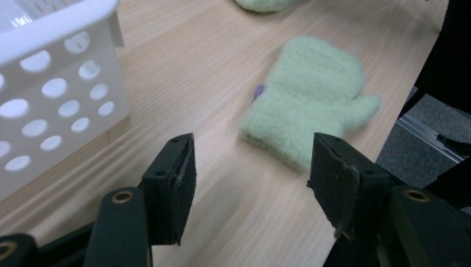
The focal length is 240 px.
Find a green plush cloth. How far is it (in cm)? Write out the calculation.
Position in the image: (311, 102)
Opposite edges: (267, 79), (352, 128)
Size in the image = √((352 - 267)² + (128 - 79)²) = 98 px
Physical size ≈ 7.1 cm
Distance from the camera = focal length · physical size / size in the image = 240 · 7.1 / 98 = 17.4 cm
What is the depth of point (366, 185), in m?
0.068
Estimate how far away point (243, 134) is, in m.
0.161
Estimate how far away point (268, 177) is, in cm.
15.2
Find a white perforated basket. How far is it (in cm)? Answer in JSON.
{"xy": [64, 102], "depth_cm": 10.5}
